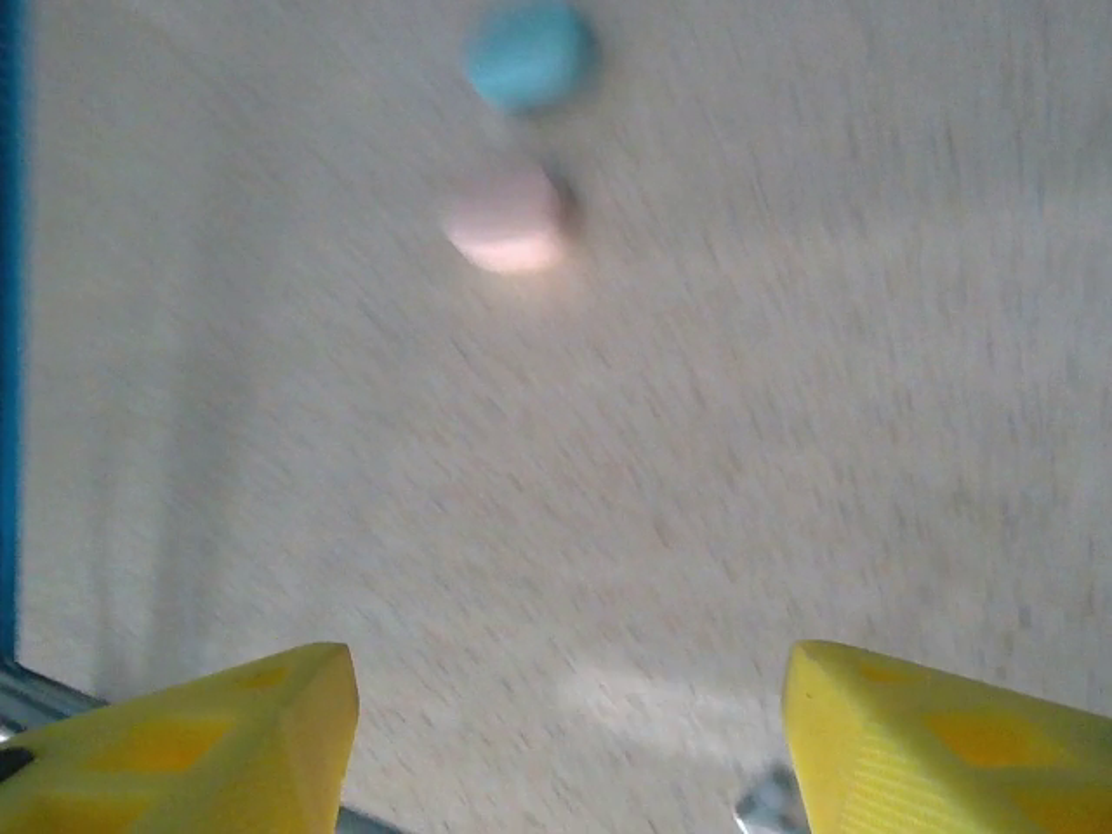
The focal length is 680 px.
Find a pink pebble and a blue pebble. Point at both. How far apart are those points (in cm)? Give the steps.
Pink pebble: at (508, 216), depth ≈ 29.7 cm
Blue pebble: at (530, 52), depth ≈ 29.1 cm
Offset across the image ≈ 7.0 cm
Depth offset = 29.7 - 29.1 = 0.6 cm
Total distance = √(offset across the image² + depth offset²) = √(7.0² + 0.6²) = 7.0 cm
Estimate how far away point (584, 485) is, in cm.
30.3
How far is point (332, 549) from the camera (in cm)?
39.1
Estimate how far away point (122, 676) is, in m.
0.517
